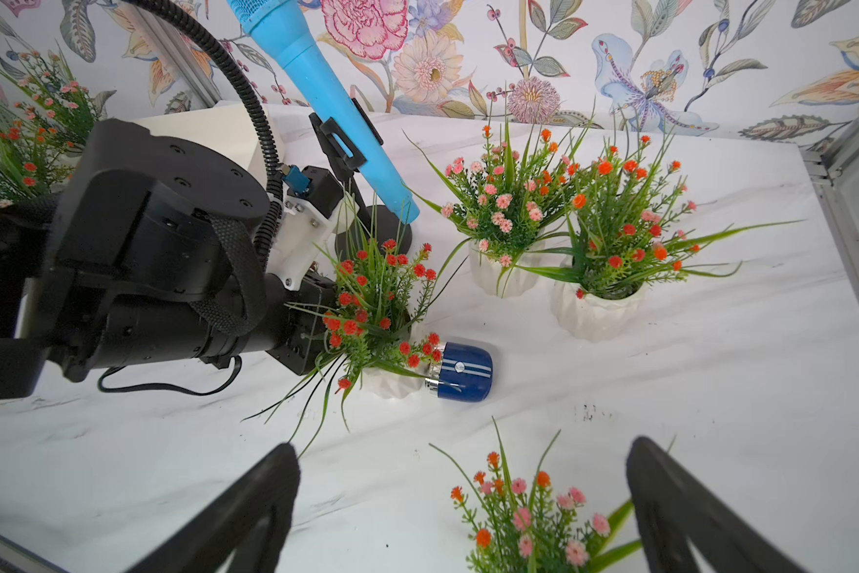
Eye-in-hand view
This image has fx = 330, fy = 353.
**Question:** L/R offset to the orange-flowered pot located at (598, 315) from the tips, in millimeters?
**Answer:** Maybe 142 millimeters right.

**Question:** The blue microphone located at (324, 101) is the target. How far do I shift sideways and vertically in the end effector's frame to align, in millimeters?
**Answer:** It's 120 millimeters left and 91 millimeters up.

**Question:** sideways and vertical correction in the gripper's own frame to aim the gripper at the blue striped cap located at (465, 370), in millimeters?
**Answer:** It's 5 millimeters right and 144 millimeters down.

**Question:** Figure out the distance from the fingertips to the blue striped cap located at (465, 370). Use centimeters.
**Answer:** I estimate 25.2 centimeters.

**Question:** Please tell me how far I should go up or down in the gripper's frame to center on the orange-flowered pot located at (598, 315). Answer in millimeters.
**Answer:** Move 92 millimeters down.

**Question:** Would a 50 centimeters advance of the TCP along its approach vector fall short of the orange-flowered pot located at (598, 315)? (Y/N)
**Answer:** N

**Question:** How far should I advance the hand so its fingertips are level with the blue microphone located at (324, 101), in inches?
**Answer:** 10.2 inches.

